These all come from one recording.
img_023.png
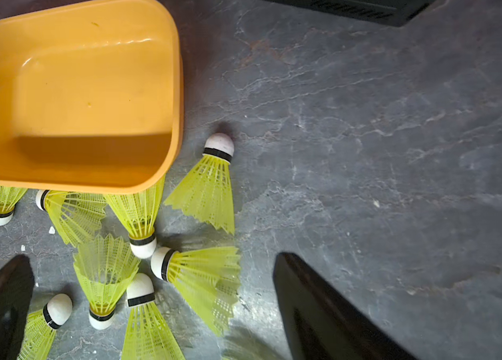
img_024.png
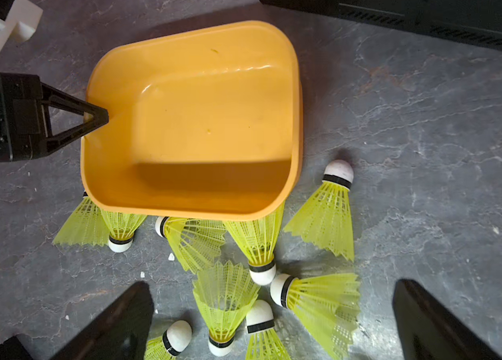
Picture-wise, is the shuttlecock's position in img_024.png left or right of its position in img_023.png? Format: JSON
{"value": "right"}
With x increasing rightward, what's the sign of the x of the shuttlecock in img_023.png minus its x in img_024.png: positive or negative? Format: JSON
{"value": "negative"}
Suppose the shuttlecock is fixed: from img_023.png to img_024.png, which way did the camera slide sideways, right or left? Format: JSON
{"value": "left"}
